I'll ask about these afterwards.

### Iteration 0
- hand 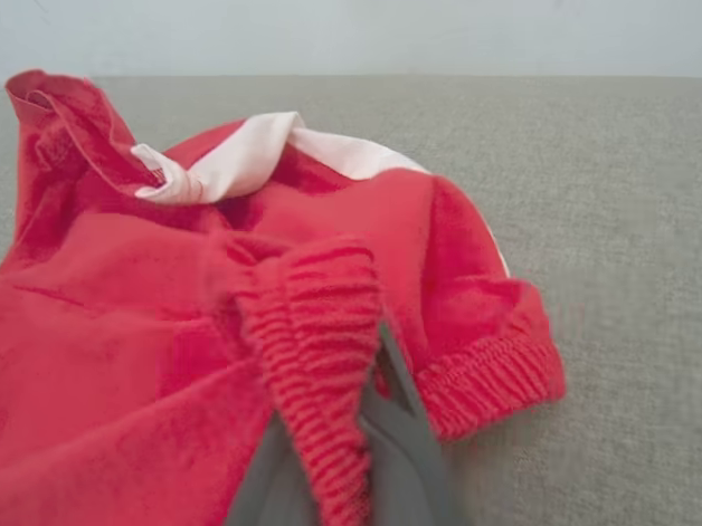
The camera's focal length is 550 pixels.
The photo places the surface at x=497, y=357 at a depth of 5.9 inches.
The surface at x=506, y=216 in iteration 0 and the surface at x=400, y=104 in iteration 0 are 5.4 inches apart.
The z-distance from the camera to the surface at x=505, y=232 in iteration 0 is 8.6 inches.

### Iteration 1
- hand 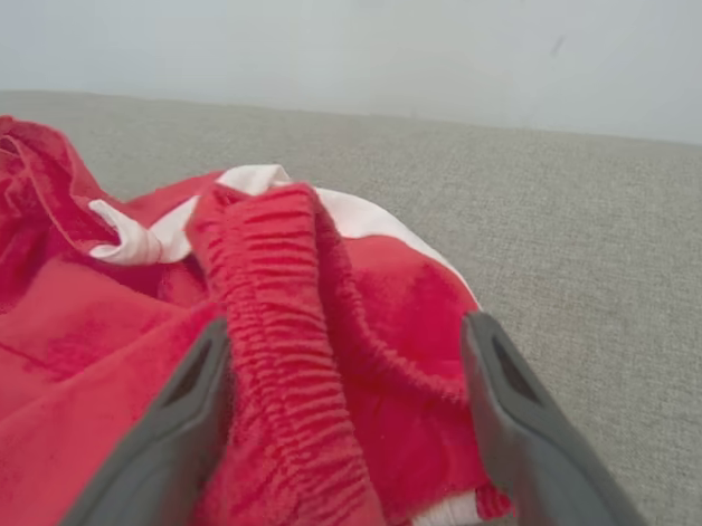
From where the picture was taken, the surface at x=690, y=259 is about 8.7 inches away.
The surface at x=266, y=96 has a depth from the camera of 23.1 inches.
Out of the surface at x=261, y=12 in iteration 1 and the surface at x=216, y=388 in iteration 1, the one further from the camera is the surface at x=261, y=12 in iteration 1.
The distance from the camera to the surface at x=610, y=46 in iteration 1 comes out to 17.0 inches.
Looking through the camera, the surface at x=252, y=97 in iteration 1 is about 23.2 inches away.
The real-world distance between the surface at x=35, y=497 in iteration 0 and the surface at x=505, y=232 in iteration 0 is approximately 7.1 inches.
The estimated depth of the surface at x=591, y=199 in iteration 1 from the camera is 10.5 inches.
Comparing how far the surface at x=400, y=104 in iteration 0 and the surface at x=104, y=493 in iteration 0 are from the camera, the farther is the surface at x=400, y=104 in iteration 0.
